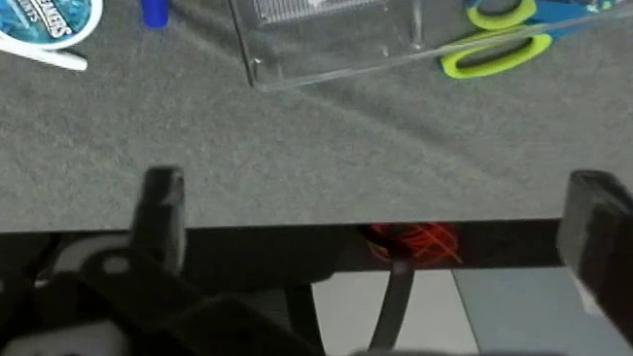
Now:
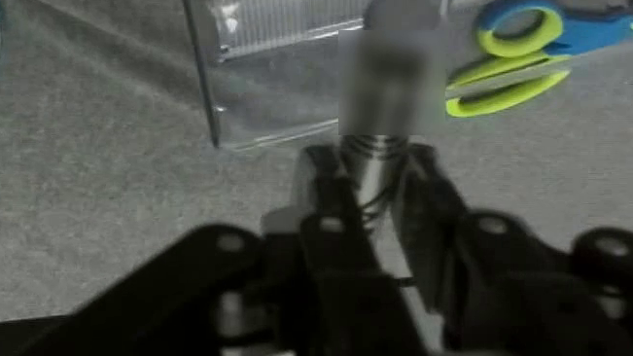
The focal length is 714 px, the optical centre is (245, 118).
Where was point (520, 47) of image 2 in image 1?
[502, 21]
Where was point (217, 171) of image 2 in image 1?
[263, 114]
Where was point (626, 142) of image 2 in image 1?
[618, 109]
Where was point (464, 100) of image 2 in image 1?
[460, 65]
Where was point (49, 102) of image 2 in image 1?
[136, 53]
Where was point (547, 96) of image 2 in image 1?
[537, 65]
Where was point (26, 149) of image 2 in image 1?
[120, 88]
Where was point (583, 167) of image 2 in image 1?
[582, 130]
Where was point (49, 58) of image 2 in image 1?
[136, 21]
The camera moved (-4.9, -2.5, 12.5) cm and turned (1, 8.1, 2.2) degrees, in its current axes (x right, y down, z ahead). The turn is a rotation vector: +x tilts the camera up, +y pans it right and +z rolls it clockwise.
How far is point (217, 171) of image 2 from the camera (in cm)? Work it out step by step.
Match in image 1: (263, 114)
Lens distortion: small
With the camera's turn undone = (263, 114) rotated by (-1, -8.1, -2.2) degrees = (162, 128)
Shift in x = 162 − 217 = -55 px
Pixels from centre = 162 − 245 = -83 px
Depth = (focal length × move right − pixels from centre × move ahead) / shift = (714 × (-4.9) − (-83) × 12.5) / (-55) = (-3498.6 − (-1037.5)) / (-55) = -2461.1 / (-55) = 44.7 cm
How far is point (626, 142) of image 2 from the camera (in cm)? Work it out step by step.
Match in image 1: (618, 109)
Lens distortion: small
With the camera's turn undone = (618, 109) rotated by (-1, -8.1, -2.2) degrees = (497, 110)
Shift in x = 497 − 626 = -129 px
Pixels from centre = 497 − 245 = 252 px
Depth = (focal length × move right − pixels from centre × move ahead) / shift = (714 × (-4.9) − 252 × 12.5) / (-129) = (-3498.6 − 3150) / (-129) = -6648.6 / (-129) = 51.5 cm
